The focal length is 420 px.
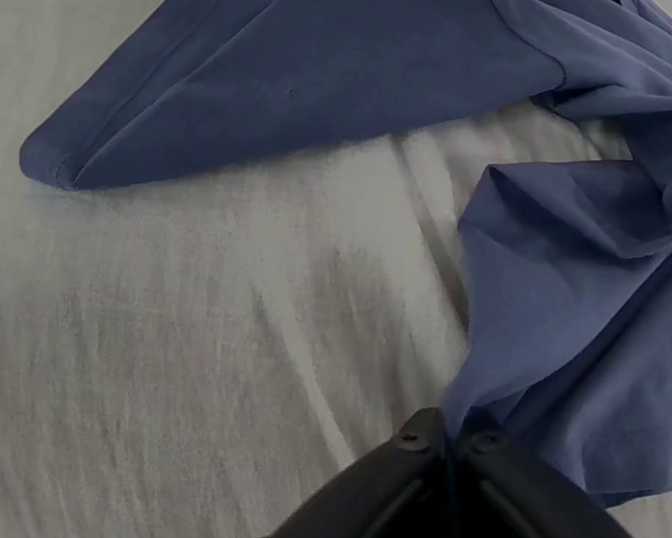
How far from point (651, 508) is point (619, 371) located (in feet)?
0.217

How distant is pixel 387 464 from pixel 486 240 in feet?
0.297

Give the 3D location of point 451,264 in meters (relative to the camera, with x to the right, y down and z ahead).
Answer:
(0.039, -0.001, 0.143)

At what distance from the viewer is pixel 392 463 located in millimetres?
84

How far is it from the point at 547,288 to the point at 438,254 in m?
0.041

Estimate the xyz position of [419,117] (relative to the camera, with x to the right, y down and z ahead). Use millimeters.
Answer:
(31, -60, 158)

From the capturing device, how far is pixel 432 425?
9.9cm

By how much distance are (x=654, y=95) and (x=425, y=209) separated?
13.6 cm

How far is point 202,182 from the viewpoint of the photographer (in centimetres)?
14.3

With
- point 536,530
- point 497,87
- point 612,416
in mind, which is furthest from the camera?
point 497,87

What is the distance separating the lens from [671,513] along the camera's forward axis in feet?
0.389

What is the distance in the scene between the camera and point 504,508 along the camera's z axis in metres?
0.067

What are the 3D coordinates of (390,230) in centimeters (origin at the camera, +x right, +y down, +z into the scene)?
(1.8, -1.3, 14.5)

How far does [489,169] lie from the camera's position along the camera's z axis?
15.0cm

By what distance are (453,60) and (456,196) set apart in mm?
60

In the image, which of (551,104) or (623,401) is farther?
(551,104)

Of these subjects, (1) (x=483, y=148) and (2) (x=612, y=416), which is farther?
(1) (x=483, y=148)

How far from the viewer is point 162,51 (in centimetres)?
14.4

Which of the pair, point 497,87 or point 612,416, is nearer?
point 612,416

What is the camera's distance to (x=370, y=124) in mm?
154

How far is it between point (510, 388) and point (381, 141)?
10.3cm

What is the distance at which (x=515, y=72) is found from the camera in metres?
0.161

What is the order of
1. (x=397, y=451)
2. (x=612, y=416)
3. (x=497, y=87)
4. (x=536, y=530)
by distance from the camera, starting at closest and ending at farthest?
(x=536, y=530) → (x=397, y=451) → (x=612, y=416) → (x=497, y=87)
